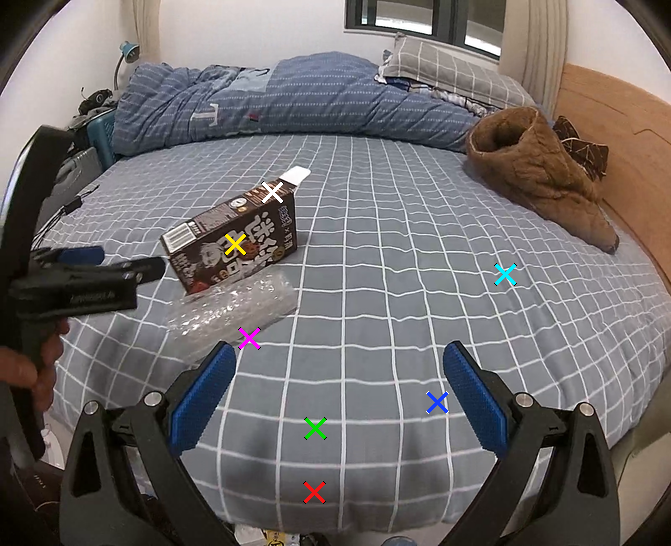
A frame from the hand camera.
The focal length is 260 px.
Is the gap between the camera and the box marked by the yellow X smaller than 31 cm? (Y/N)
Y

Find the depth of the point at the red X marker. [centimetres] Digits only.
14.4

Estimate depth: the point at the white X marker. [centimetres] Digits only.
26.6

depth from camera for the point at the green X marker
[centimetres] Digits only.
17.6

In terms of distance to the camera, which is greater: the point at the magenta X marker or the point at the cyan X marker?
point at the cyan X marker

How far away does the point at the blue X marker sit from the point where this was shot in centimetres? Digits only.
20.1

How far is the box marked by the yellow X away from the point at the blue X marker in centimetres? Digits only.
24.9

